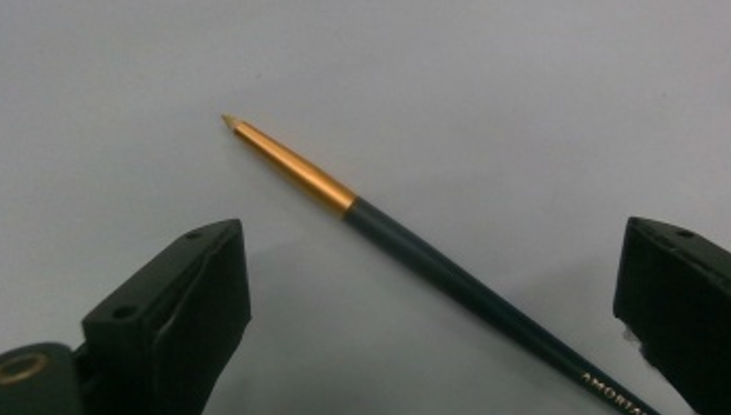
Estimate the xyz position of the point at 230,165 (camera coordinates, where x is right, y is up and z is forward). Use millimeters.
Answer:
(-35, 11, 119)

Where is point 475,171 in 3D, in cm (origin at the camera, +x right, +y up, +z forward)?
(3.1, 1.0, 12.6)

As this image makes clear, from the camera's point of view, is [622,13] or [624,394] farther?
[622,13]

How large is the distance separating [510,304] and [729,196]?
7.9 cm

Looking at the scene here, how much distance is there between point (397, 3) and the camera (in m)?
0.135

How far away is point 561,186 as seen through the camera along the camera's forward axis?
0.127 m

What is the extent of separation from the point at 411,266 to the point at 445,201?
0.021 metres

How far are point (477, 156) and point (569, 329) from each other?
0.053 m

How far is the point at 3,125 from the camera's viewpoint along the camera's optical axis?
0.380 feet

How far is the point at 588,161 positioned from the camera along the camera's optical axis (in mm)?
130

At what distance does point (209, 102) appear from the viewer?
12.2 cm

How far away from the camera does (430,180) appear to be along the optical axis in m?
0.124

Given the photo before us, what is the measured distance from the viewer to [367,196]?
0.121 metres

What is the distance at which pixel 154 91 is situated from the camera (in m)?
0.122

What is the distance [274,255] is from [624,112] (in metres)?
0.111

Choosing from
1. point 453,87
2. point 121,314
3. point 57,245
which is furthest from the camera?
point 453,87

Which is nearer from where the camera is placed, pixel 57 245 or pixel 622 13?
pixel 57 245

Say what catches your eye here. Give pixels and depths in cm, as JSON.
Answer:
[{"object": "dark brush", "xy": [447, 270], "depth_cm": 11.4}]
